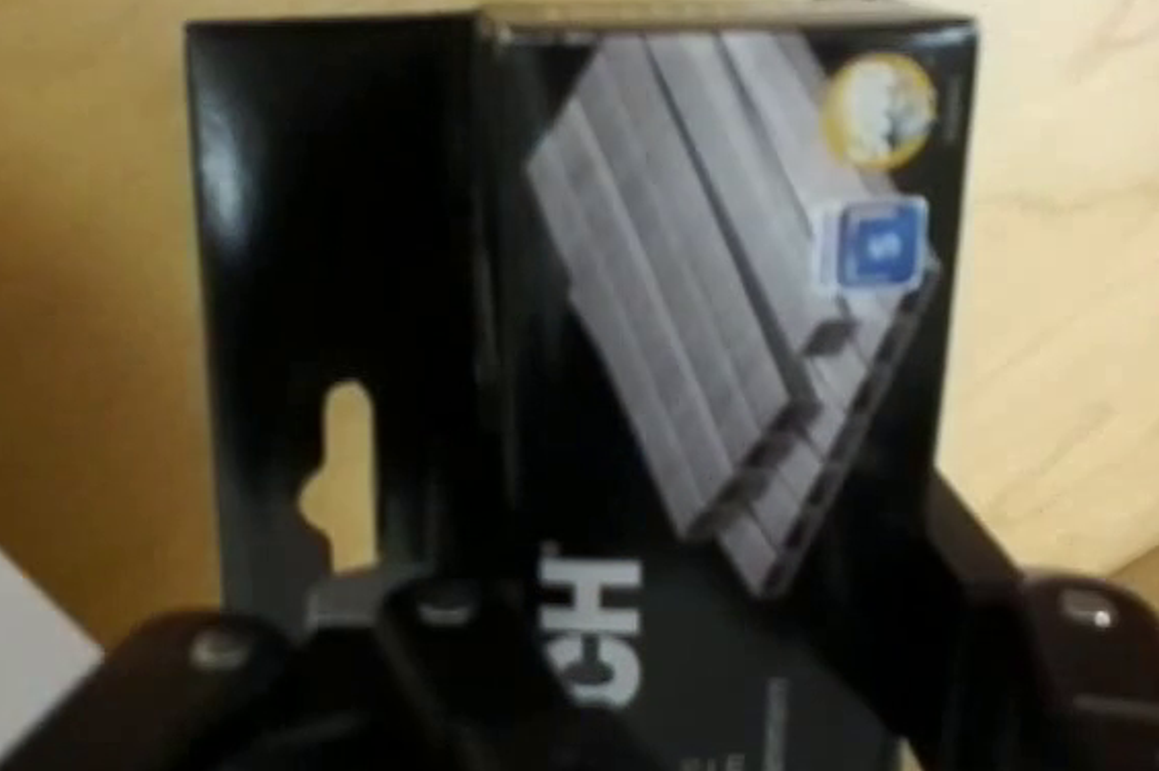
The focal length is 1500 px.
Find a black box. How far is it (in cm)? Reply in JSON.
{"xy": [579, 218], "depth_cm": 12.9}
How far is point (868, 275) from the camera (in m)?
0.13
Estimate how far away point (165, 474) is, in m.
0.37
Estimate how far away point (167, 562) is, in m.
0.38
